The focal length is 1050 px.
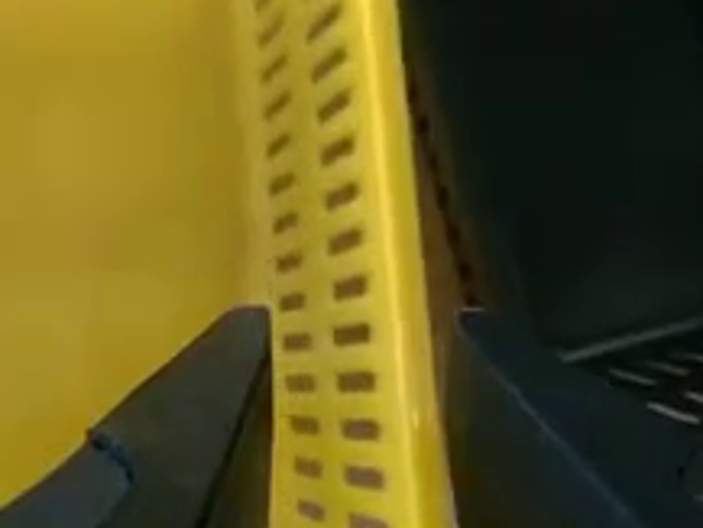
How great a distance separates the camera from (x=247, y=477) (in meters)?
0.08

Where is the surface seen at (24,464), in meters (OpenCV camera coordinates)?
(-0.064, 0.039, 0.204)

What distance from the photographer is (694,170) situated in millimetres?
266

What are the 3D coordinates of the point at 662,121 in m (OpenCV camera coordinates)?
(0.077, -0.036, 0.265)

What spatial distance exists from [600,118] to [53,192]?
0.13 meters

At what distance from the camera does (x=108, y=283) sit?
8.34 inches

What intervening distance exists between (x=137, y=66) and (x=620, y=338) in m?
0.13

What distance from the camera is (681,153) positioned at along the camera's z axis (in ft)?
0.87

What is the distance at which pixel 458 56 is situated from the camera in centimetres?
25.5

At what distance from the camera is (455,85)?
254 millimetres

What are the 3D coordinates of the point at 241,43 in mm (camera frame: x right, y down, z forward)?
(-24, -47, 222)

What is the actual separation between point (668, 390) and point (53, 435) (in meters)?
0.13

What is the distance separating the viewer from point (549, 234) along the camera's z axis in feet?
0.83

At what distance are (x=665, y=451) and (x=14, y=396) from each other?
6.18 inches

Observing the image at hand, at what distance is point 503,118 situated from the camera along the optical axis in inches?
10.07

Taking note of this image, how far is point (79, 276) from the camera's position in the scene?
0.21 meters
